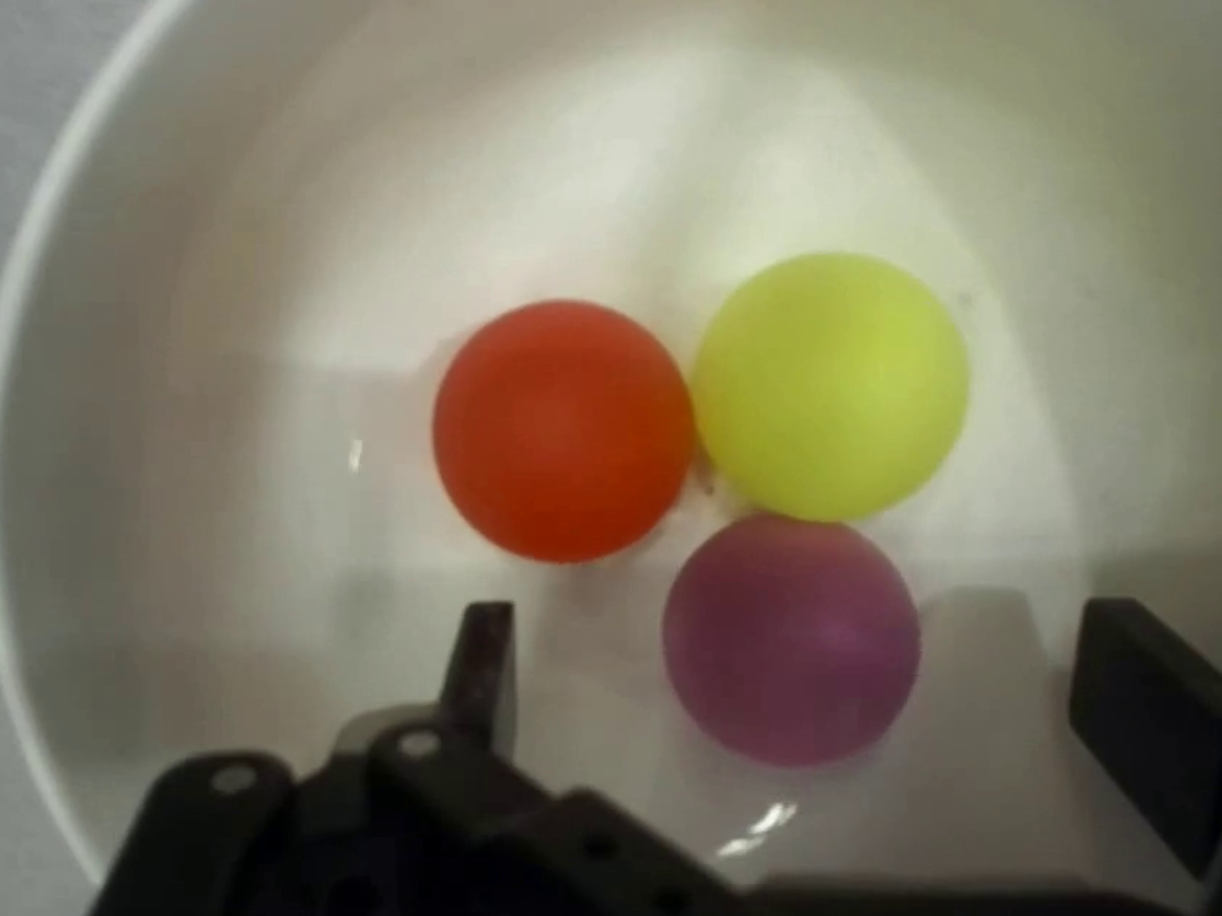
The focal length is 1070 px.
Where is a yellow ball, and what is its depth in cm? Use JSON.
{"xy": [830, 373], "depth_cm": 14.3}
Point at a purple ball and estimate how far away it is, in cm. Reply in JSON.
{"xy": [791, 613], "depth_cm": 15.0}
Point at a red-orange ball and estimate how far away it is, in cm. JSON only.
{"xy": [564, 439], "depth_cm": 14.7}
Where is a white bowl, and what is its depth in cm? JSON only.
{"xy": [1173, 162], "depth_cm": 13.1}
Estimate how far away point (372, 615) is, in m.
0.180
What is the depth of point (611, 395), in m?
0.147
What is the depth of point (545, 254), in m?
0.167
